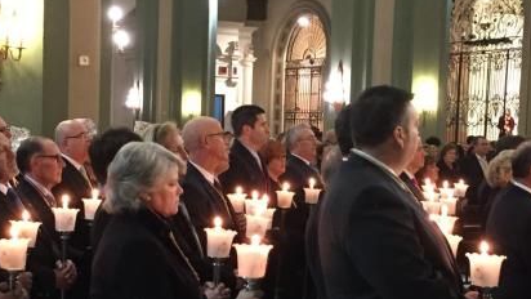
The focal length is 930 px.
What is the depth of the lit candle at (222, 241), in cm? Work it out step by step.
Edges: (219, 216), (219, 261)
True span ≈ 16.0 cm
Apparent span = 261 − 216 = 45 px
Depth = focal length × true span / apparent span = 930 × 16.0 / 45 = 330.7 cm
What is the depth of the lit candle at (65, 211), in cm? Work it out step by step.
Edges: (65, 194), (65, 234)
True span ≈ 18.1 cm
Apparent span = 234 − 194 = 40 px
Depth = focal length × true span / apparent span = 930 × 18.1 / 40 = 420.8 cm
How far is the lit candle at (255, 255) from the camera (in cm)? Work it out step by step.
Edges: (254, 235), (254, 281)
True span ≈ 15.5 cm
Apparent span = 281 − 235 = 46 px
Depth = focal length × true span / apparent span = 930 × 15.5 / 46 = 313.4 cm
